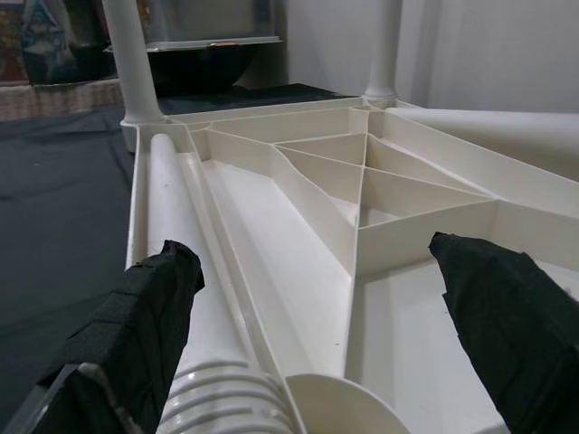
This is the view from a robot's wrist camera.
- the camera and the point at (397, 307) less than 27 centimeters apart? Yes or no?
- yes
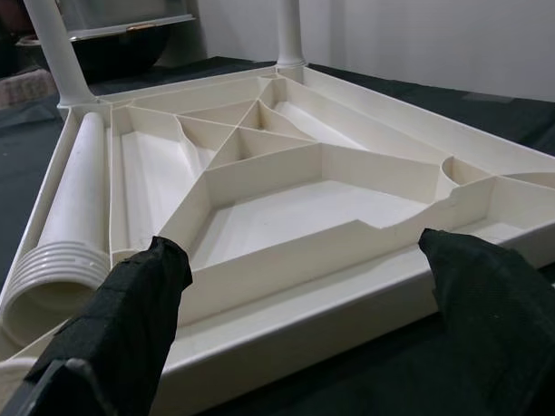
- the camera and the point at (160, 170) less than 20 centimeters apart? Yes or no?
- no
